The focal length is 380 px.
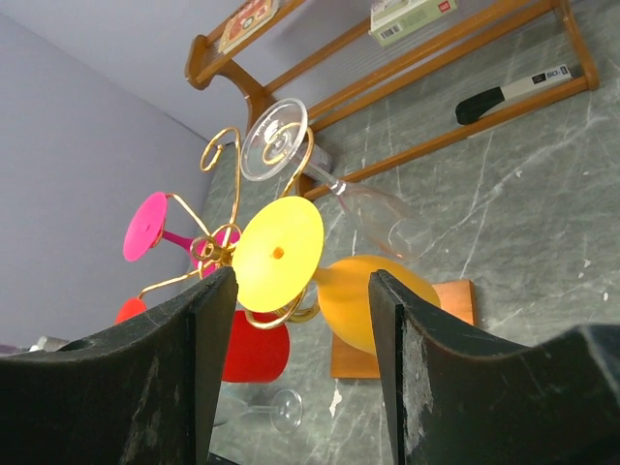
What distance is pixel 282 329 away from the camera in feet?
1.434

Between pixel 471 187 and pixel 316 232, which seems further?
pixel 471 187

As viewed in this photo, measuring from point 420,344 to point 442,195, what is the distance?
52.9cm

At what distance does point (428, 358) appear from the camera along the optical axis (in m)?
0.075

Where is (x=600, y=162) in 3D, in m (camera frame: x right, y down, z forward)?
(0.343, -0.082, 0.456)

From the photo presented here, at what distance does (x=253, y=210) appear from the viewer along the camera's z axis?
2.853 ft

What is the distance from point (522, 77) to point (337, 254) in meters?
0.395

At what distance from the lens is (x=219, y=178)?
102.7cm

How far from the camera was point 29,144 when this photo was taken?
748mm

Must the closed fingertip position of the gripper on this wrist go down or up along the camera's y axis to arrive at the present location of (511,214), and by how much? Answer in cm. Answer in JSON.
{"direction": "up", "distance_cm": 3.7}

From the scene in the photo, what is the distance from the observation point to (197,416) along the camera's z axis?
0.331 feet

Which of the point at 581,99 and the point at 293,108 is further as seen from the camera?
the point at 581,99

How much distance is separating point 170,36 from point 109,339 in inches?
32.15

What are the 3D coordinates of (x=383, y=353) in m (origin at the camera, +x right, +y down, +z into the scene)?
(0.021, 0.039, 0.121)

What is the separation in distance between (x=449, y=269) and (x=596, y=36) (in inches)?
14.92

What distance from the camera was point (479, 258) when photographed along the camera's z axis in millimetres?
505

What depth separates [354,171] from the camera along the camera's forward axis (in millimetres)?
711

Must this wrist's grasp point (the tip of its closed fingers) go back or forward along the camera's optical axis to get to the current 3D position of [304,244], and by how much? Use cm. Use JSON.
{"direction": "forward", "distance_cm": 7.3}

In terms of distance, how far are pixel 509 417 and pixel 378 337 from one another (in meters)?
0.078

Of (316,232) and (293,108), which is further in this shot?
(293,108)

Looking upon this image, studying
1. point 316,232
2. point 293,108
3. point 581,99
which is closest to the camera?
point 316,232

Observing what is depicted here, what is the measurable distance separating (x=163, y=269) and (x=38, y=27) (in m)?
0.569

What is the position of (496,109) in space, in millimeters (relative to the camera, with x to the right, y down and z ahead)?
(251, -168, 530)

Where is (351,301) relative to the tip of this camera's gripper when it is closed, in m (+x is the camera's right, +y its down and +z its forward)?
(0.027, 0.034, 0.120)

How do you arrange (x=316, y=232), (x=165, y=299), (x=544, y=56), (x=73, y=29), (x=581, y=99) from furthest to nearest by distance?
(x=165, y=299) → (x=73, y=29) → (x=544, y=56) → (x=581, y=99) → (x=316, y=232)

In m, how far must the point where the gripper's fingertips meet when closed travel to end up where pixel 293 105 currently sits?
0.177

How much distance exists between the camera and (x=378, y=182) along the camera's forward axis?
2.184ft
